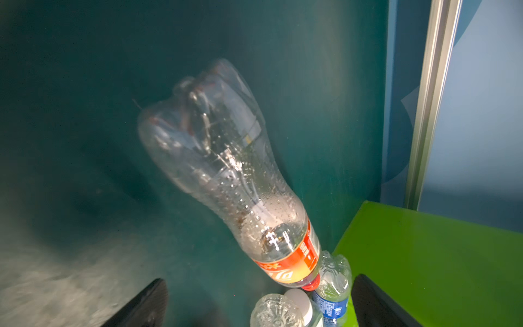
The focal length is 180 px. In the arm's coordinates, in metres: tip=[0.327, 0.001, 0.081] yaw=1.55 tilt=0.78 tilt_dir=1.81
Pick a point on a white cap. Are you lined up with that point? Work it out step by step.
White cap: pixel (295, 294)
Where the gripper would land if lowered vertically: (193, 228)
Offset right in the image ≈ 0.121 m
Offset up in the image ≈ -0.138 m
Image right, in the arm's axes = (cos(yaw), sin(yaw)) = (cos(1.55), sin(1.55)) = (0.021, 1.000)
Image up, in the arm's axes = (-sin(yaw), cos(yaw)) = (-1.000, 0.021)
Move = offset right × image right + offset up × image up = 0.121 × (0.021, 1.000) + (-0.138) × (-1.000, 0.021) = (0.141, 0.118) m
Target = tip + move = (0.327, 0.001) + (0.141, 0.118) = (0.468, 0.119) m
Length of the move = √(0.141² + 0.118²) = 0.184 m
Lined up (within 0.02 m)? 0.184 ≥ 0.02, so no
